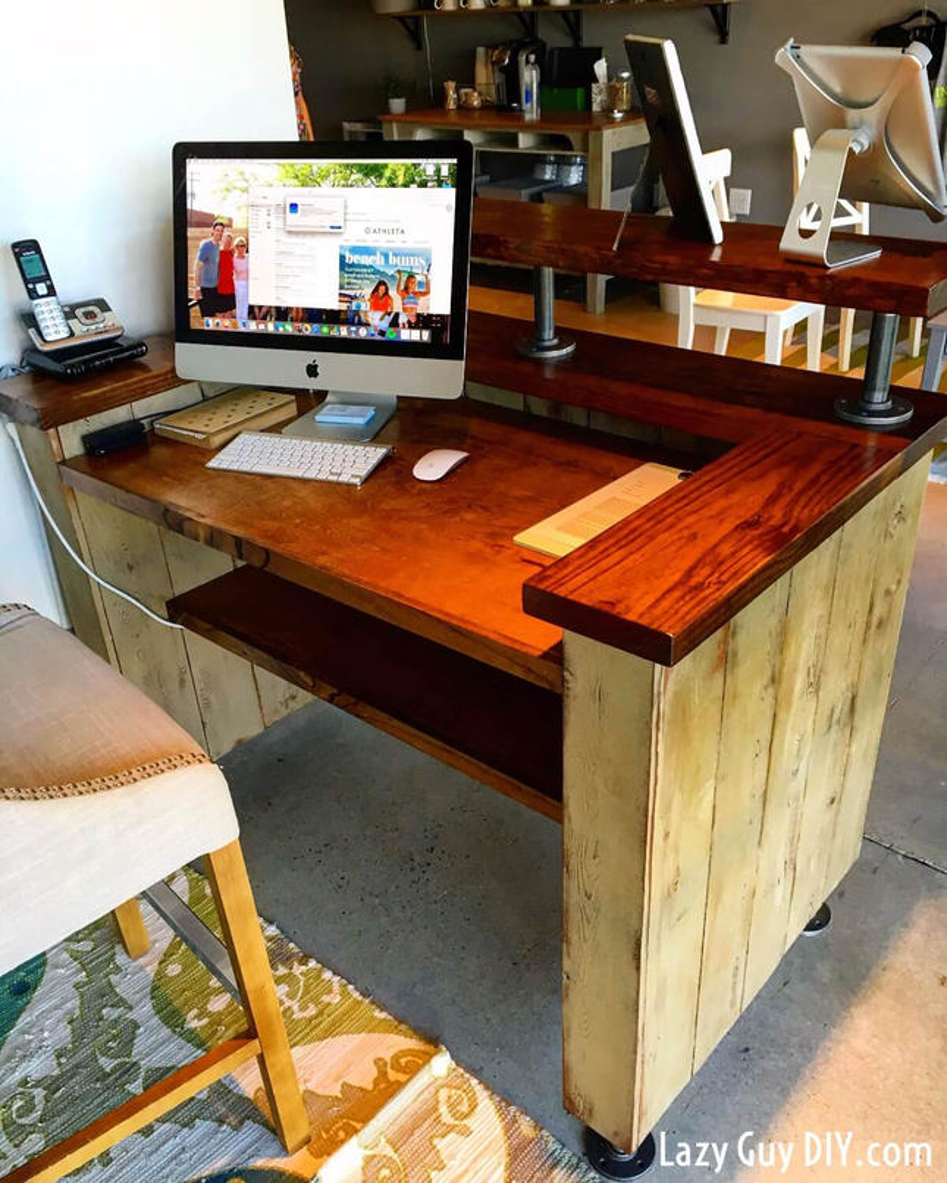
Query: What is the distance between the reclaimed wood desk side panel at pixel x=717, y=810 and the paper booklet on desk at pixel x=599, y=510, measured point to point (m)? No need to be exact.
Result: It comes to 0.5 metres.
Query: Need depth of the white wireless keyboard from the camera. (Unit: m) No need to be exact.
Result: 2.5 metres.
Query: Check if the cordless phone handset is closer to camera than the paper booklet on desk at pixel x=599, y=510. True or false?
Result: false
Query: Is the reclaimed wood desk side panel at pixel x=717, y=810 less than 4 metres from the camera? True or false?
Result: true
